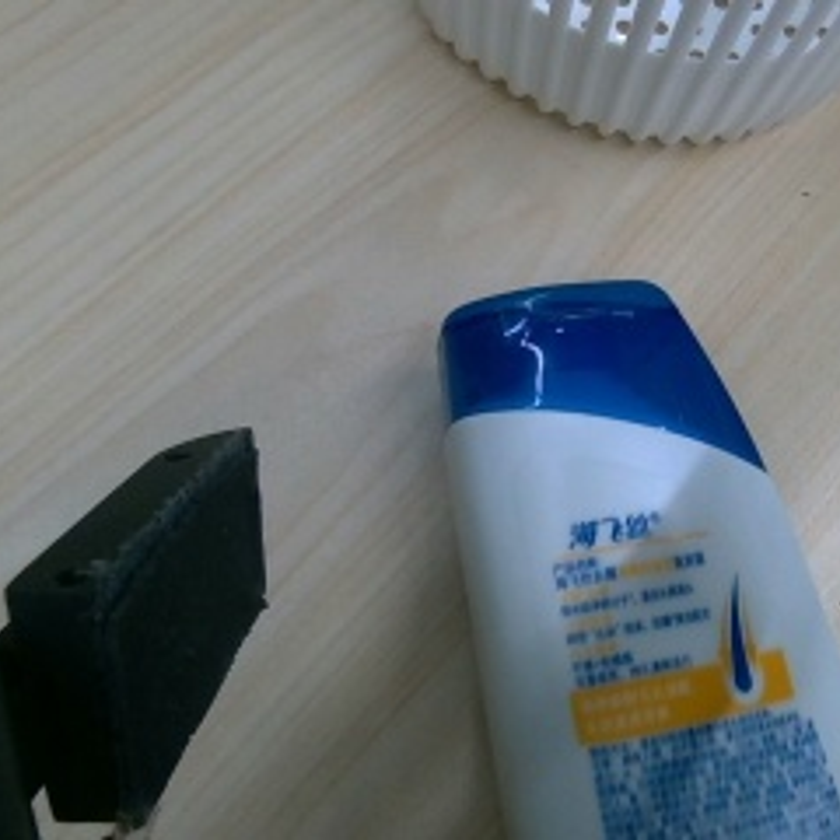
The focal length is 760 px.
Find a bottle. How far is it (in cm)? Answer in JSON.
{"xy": [663, 593], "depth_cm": 11.2}
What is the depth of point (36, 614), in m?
0.061
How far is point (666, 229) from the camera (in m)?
0.170
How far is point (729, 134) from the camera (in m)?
0.172
